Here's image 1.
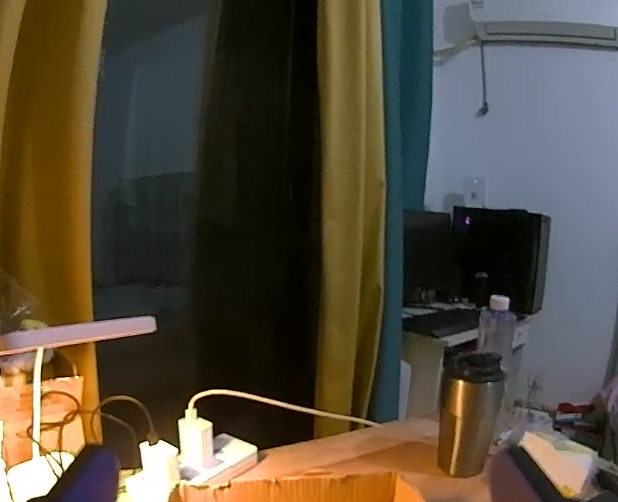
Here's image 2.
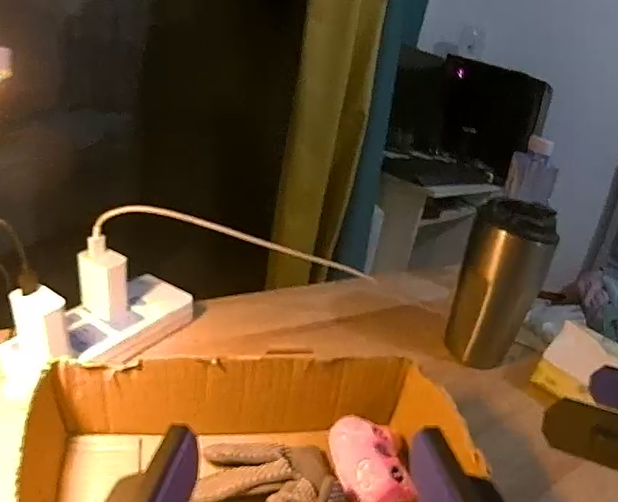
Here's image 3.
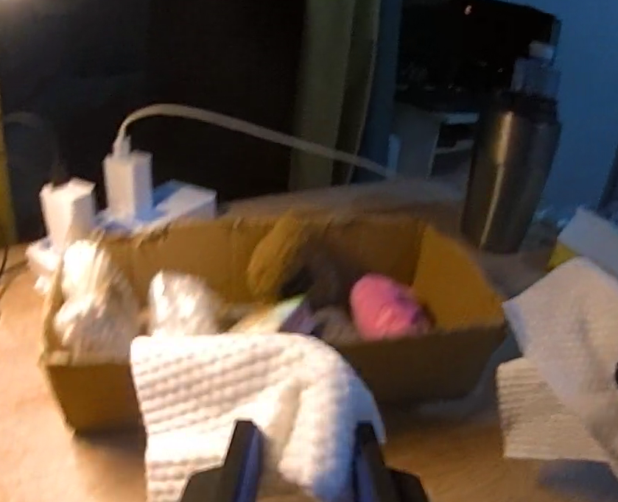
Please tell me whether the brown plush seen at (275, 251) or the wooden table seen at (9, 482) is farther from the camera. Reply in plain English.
In terms of distance to the camera, between the brown plush seen at (275, 251) and the wooden table seen at (9, 482) the larger belongs to the brown plush.

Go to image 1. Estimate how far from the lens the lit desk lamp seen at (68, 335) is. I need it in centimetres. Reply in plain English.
The camera sees the lit desk lamp seen at (68, 335) at a depth of 31.0 cm.

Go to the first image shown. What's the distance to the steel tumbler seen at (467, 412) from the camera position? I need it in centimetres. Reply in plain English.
Measured from the camera, the steel tumbler seen at (467, 412) is 54.4 cm away.

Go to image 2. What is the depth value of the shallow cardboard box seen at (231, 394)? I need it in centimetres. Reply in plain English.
Along the camera's viewing axis, the shallow cardboard box seen at (231, 394) is 29.3 cm out.

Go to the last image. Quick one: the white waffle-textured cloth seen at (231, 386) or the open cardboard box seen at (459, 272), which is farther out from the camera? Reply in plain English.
Between the open cardboard box seen at (459, 272) and the white waffle-textured cloth seen at (231, 386), the one lying at greater depth is the open cardboard box.

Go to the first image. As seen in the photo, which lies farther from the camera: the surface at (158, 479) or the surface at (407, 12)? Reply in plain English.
From the camera's viewpoint, the farther of the surface at (158, 479) and the surface at (407, 12) is the surface at (407, 12).

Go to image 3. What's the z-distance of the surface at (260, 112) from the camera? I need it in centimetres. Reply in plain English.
The image puts the surface at (260, 112) at a depth of 97.6 cm.

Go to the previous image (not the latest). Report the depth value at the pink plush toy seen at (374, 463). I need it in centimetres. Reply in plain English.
The pink plush toy seen at (374, 463) sits 25.9 cm from the camera.

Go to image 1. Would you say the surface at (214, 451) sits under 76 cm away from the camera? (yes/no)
yes

